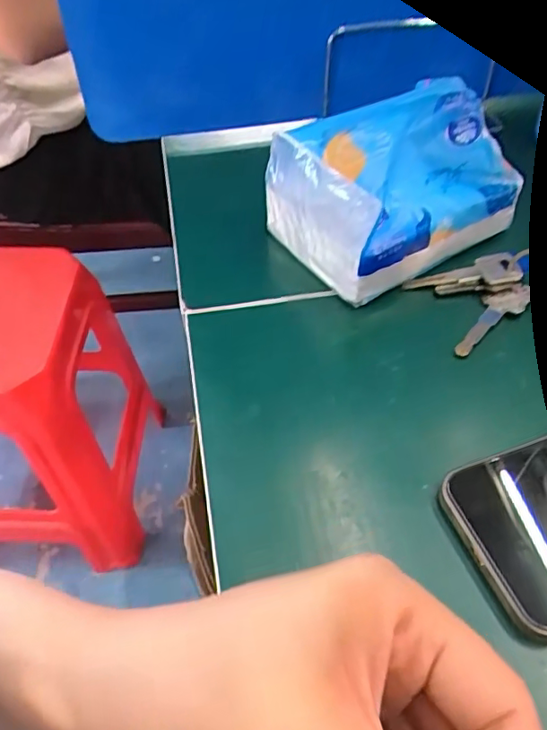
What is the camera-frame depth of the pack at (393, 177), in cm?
36.0
